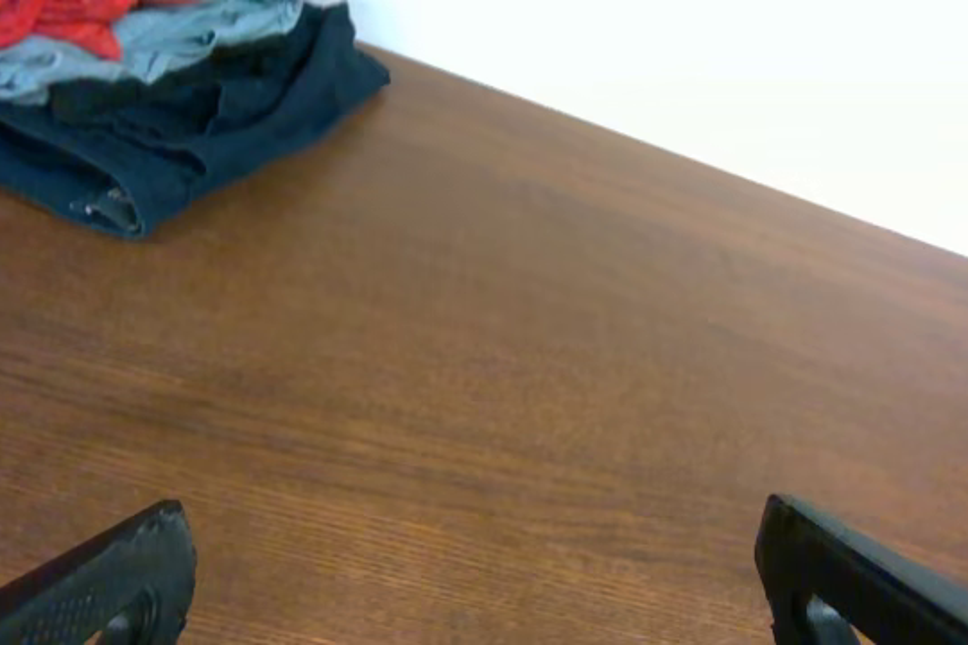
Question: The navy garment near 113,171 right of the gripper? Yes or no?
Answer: no

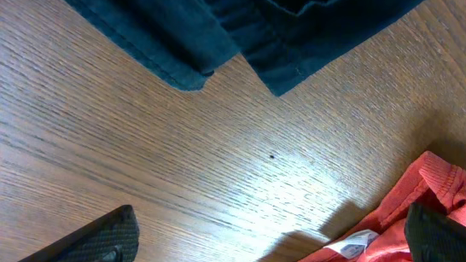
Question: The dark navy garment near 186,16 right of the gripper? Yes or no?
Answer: no

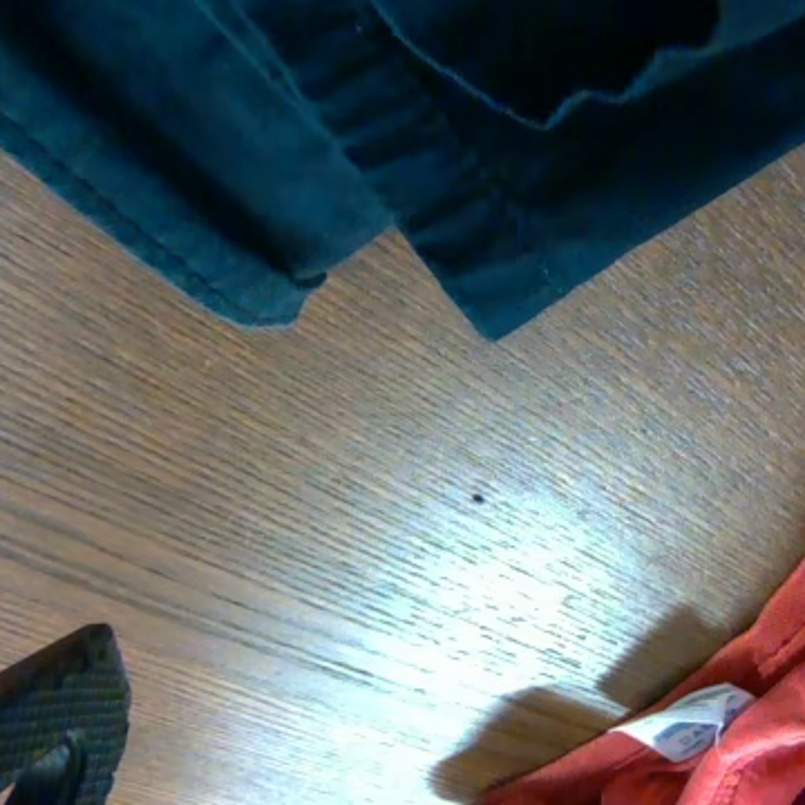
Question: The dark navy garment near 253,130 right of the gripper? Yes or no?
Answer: no

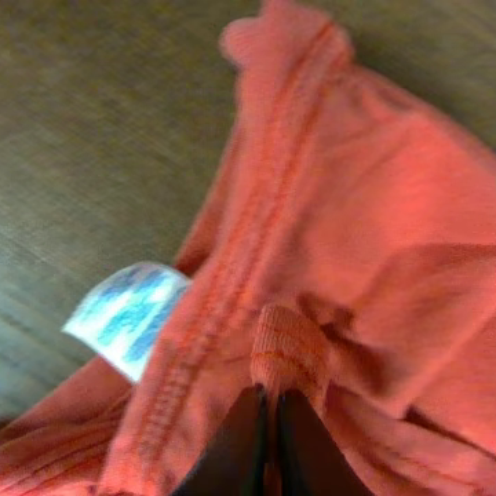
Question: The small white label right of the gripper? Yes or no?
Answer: no

